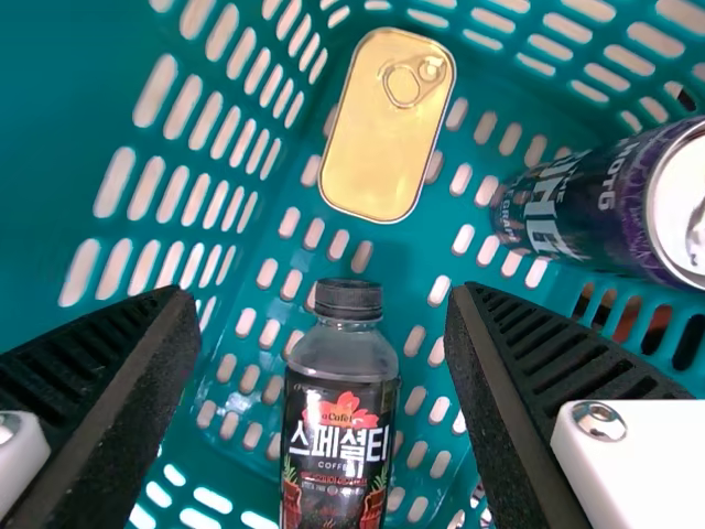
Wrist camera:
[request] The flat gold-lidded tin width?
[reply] Best guess: 55 millimetres.
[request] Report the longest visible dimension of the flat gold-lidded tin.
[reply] It measures roughly 102 millimetres.
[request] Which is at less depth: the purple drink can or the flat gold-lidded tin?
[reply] The purple drink can is closest.
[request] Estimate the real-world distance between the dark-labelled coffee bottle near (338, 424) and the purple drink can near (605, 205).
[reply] I get 161 millimetres.
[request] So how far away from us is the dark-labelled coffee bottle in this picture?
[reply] Around 223 millimetres.
